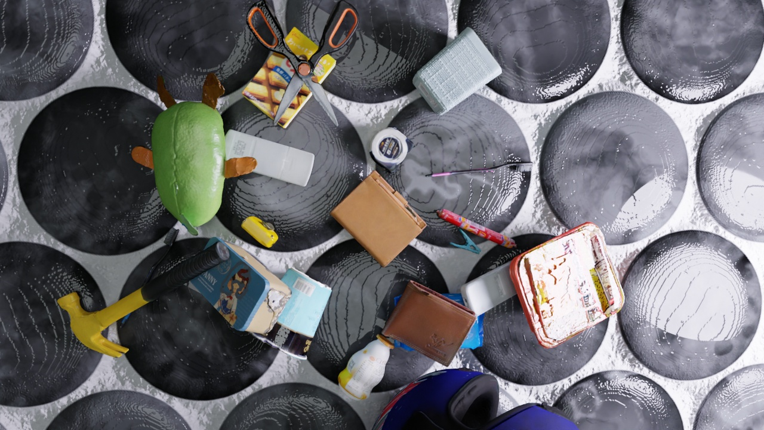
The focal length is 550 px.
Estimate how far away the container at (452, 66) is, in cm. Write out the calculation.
Opposite edges: (421, 96), (486, 47)
Physical size across the view ~ 13.2 cm
Size in pixels = sqrt((486 - 421)**2 + (96 - 47)**2) = 81 px
Distance = focal length * physical size / size in pixels = 550 * 13.2 / 81 = 89.6 cm
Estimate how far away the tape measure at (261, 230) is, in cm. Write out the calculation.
Opposite edges: (247, 217), (275, 243)
Physical size across the view ~ 6.2 cm
Size in pixels = sqrt((275 - 247)**2 + (243 - 217)**2) = 38 px
Distance = focal length * physical size / size in pixels = 550 * 6.2 / 38 = 89.7 cm
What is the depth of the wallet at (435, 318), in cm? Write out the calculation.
Opposite edges: (395, 307), (463, 341)
Physical size across the view ~ 12.3 cm
Size in pixels = sqrt((463 - 395)**2 + (341 - 307)**2) = 76 px
Distance = focal length * physical size / size in pixels = 550 * 12.3 / 76 = 89.0 cm
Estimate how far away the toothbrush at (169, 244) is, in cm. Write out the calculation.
Opposite edges: (175, 228), (123, 325)
Physical size across the view ~ 18.0 cm
Size in pixels = sqrt((175 - 123)**2 + (325 - 228)**2) = 110 px
Distance = focal length * physical size / size in pixels = 550 * 18.0 / 110 = 90.0 cm
